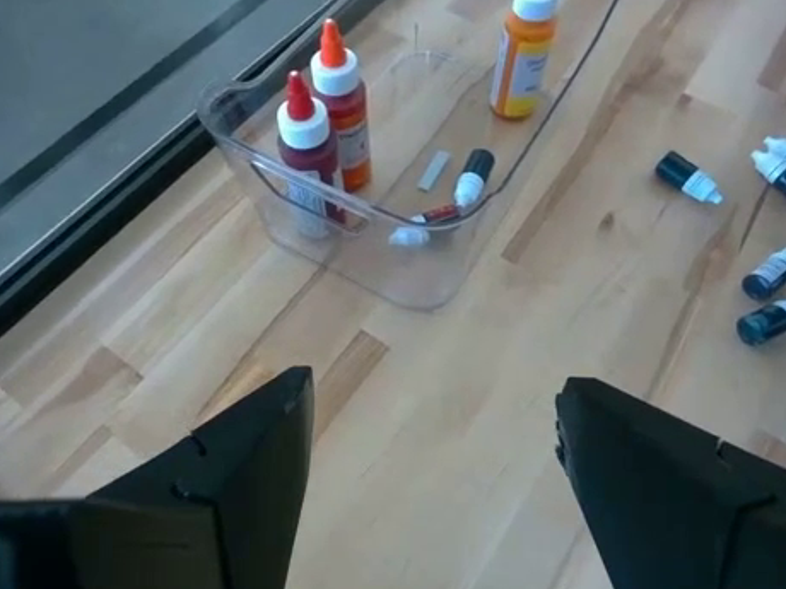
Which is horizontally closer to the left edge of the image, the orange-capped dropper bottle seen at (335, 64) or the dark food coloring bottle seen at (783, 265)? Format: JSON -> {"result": "the orange-capped dropper bottle"}
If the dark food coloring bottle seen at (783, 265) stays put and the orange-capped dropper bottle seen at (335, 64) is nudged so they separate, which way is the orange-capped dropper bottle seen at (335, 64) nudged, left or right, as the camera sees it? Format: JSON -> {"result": "left"}
